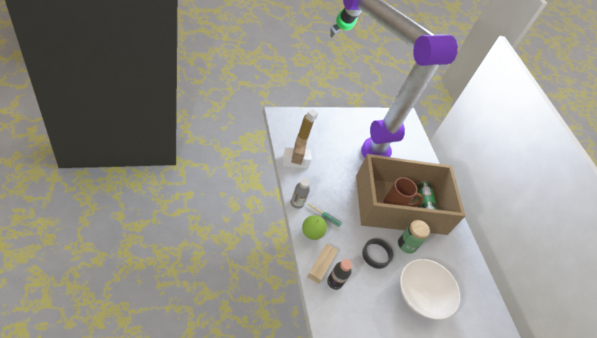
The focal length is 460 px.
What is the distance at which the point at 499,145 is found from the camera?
1.675 m

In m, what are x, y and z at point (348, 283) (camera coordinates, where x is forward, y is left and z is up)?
(1.331, -0.145, -0.333)

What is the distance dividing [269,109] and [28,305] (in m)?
1.325

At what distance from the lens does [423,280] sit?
1.385 metres

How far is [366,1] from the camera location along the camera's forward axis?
1506 mm

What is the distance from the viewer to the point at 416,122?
1.822m

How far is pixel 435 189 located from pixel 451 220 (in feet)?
0.642

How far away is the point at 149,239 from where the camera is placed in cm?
223.4

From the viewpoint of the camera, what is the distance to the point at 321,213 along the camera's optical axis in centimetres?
144.9

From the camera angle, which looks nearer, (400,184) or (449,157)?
(400,184)

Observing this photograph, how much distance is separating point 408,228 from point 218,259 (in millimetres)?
1153

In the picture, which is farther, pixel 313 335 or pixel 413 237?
pixel 413 237

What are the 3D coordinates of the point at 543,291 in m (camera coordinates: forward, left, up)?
(1.498, -0.800, -0.399)

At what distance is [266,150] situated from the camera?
2734 mm

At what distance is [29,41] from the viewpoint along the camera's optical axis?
5.752ft

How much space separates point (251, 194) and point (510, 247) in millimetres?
1351

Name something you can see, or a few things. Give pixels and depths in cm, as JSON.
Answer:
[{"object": "screwdriver", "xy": [327, 216], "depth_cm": 143.9}, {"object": "bottle", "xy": [340, 274], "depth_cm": 124.7}, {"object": "block", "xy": [322, 263], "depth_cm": 132.0}]

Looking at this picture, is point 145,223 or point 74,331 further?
point 145,223
